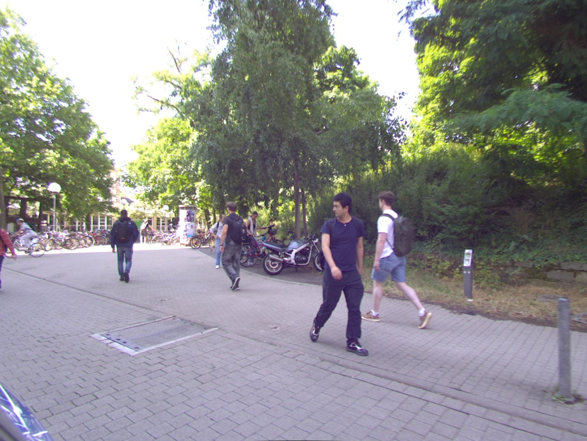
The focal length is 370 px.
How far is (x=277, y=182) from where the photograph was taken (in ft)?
41.6

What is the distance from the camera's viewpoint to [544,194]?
28.2ft

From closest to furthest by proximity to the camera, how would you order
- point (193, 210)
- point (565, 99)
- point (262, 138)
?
point (565, 99), point (262, 138), point (193, 210)

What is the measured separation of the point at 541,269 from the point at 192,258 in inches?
445

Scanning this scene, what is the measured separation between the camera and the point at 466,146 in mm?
11614

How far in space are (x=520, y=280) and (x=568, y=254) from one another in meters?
0.90

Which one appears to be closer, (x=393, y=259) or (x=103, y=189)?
(x=393, y=259)

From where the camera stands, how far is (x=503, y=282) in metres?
6.73

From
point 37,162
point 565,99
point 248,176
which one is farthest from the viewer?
point 37,162

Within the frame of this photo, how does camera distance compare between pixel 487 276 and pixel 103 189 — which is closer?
pixel 487 276

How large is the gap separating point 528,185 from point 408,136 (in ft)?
10.9

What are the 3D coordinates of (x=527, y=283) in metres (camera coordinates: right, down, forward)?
(4.24, 1.10, 6.54)

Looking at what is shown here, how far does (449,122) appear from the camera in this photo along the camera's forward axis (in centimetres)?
569

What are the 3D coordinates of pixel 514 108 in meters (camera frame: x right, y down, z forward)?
(2.96, -1.45, 4.84)

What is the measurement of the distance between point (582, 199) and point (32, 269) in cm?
1567

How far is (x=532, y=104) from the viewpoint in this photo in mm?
4667

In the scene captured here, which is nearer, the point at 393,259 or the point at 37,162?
the point at 393,259

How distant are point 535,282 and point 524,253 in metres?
0.54

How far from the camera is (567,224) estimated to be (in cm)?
719

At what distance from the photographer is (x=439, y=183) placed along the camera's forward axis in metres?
9.01

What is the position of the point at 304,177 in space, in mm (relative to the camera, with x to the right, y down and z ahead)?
(367, -1320, 11631)

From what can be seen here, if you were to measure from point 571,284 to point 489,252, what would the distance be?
1.52m

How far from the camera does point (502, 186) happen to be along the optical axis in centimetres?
830
